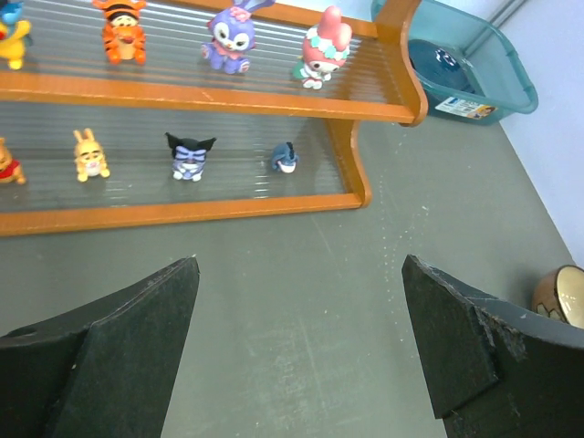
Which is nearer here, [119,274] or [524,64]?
[119,274]

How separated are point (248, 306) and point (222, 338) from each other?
0.045 meters

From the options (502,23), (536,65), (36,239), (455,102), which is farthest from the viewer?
(502,23)

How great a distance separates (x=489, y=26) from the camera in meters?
0.767

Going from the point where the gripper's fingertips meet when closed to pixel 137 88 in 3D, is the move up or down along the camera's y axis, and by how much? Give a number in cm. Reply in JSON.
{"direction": "up", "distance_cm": 11.9}

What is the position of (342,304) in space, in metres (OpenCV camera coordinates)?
(0.057, 0.105, 0.444)

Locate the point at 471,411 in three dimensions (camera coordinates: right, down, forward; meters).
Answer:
(0.044, 0.049, 0.089)

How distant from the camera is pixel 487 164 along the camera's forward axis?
0.692 meters

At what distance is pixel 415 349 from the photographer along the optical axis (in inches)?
18.05

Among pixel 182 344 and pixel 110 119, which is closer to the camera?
pixel 182 344

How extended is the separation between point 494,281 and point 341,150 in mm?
324

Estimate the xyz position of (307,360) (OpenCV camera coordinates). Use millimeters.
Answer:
(12, 158, 398)

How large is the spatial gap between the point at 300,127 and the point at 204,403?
380 mm

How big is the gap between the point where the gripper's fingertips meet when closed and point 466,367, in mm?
74

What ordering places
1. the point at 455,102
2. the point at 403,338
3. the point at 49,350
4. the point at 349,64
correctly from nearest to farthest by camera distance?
the point at 49,350, the point at 349,64, the point at 403,338, the point at 455,102

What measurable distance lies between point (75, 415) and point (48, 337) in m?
0.017

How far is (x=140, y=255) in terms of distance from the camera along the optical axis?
374 millimetres

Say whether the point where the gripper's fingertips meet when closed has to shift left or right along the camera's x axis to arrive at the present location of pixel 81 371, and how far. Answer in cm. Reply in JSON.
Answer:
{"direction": "left", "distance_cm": 4.5}

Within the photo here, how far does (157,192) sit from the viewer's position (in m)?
0.400

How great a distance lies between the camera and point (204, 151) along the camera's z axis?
38.0 cm

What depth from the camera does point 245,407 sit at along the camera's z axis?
0.355 meters

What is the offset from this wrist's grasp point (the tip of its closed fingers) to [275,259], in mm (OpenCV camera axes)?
(-27, 29, 284)

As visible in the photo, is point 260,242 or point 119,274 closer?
point 119,274

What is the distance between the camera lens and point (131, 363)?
92mm

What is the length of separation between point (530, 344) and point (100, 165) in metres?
0.390

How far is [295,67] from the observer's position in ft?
1.178

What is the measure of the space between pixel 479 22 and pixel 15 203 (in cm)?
89.1
